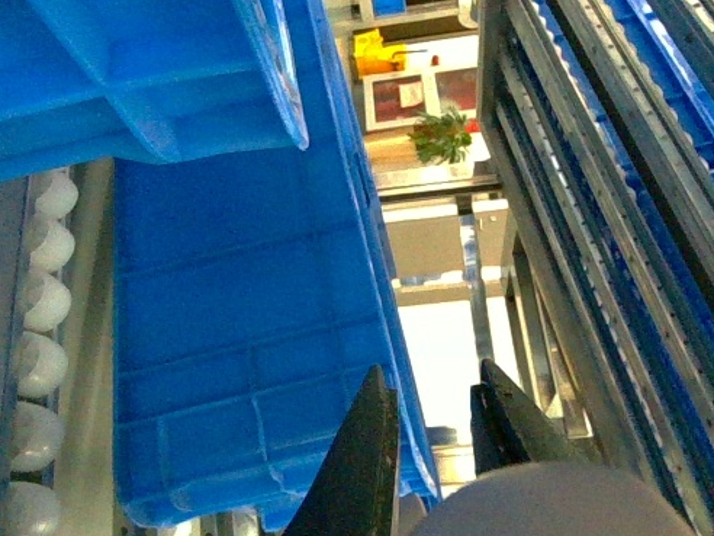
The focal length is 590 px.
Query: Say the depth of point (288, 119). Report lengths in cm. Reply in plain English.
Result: It's 10.1 cm away.
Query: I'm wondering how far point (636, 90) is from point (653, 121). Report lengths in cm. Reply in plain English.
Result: roughly 5.0 cm
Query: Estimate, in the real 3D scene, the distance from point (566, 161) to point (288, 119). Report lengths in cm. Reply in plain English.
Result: I get 94.5 cm.
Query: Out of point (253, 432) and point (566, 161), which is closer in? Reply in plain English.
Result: Looks like point (253, 432).
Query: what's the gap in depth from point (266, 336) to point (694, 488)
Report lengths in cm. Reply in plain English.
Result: That's about 40.3 cm.
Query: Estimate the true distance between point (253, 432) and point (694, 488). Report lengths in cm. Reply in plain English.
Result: Roughly 67.0 cm.
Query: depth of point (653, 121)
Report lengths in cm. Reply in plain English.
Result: Around 63.4 cm.
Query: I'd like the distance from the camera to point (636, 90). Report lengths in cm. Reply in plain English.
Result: The camera is 66.0 cm from point (636, 90).
